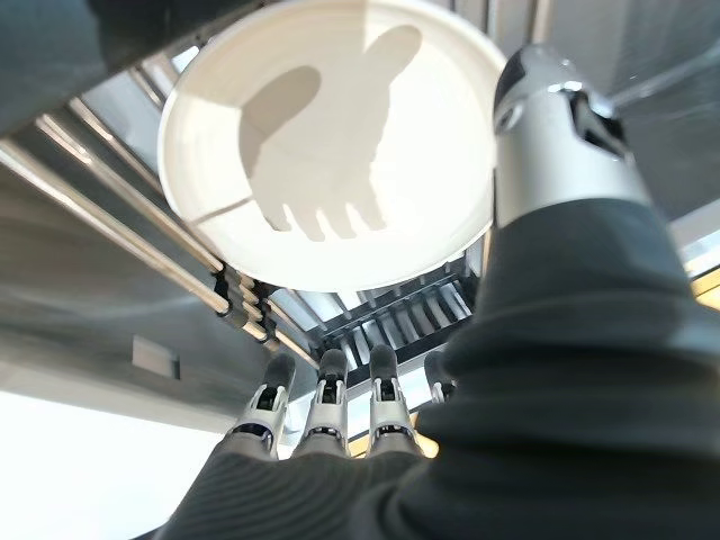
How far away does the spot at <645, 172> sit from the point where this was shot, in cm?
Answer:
39.7 cm
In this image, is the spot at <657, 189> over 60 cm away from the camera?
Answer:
No
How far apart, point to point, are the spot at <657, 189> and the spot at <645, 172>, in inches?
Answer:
1.0 in
